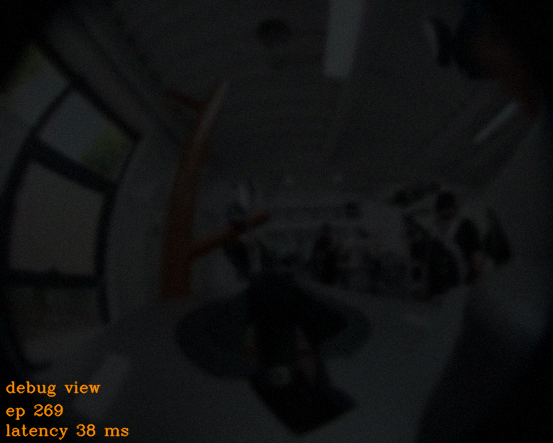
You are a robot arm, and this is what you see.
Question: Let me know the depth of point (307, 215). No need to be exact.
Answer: It's roughly 592 centimeters from the lens.

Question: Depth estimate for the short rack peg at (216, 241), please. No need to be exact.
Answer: Roughly 12 centimeters from the viewpoint.

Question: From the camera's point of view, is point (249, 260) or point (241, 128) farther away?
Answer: Point (249, 260).

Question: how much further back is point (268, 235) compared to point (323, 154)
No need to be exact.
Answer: Looks like 458 centimeters.

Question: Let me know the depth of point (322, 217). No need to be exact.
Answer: Estimated at 585 centimeters.

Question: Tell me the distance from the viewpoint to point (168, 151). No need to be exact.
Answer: Roughly 115 centimeters from the viewpoint.

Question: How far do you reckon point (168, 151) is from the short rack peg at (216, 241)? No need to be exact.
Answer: They're about 175 centimeters apart.

